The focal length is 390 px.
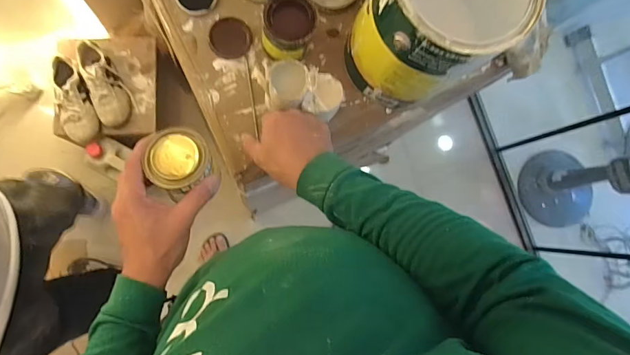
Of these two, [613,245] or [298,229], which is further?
[613,245]

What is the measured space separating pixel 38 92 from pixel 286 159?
49.61 inches

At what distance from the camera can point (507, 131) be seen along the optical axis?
1.810 m

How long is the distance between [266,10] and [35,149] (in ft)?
4.033

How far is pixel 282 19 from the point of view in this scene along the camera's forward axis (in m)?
0.515

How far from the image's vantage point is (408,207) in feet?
1.322

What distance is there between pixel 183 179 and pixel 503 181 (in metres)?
1.411

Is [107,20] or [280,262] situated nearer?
[280,262]

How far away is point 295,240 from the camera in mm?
375

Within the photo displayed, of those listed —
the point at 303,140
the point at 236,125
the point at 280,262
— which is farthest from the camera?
the point at 236,125

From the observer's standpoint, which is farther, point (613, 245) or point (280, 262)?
point (613, 245)

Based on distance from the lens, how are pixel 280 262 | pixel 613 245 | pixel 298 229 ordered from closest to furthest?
pixel 280 262 < pixel 298 229 < pixel 613 245

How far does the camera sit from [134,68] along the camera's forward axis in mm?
1167

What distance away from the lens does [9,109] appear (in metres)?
1.261

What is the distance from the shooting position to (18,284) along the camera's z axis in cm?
50.7

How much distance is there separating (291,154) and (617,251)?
157.0cm

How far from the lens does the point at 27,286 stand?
55.6cm

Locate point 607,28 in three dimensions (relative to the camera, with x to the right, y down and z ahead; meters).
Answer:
(1.078, -0.551, 1.530)

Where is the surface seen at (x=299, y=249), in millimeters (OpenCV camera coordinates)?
(-15, 64, 349)

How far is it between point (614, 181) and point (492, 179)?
16.37 inches

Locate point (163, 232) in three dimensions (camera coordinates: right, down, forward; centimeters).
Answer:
(-15.9, 5.7, 39.8)

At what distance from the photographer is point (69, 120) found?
107.6 cm

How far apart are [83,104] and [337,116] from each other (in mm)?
865
